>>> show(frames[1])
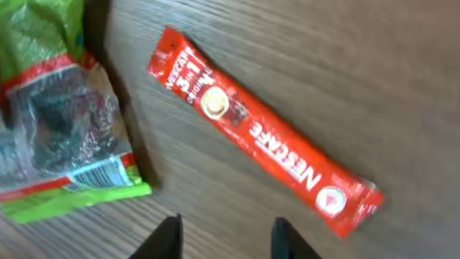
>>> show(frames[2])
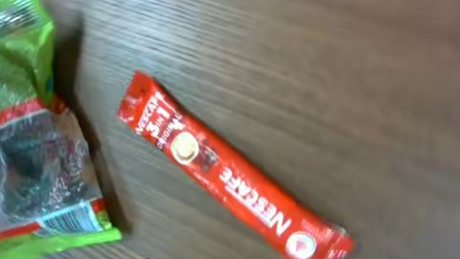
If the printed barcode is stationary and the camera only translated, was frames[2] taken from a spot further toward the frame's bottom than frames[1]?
No.
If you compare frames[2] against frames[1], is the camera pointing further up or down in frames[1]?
Down.
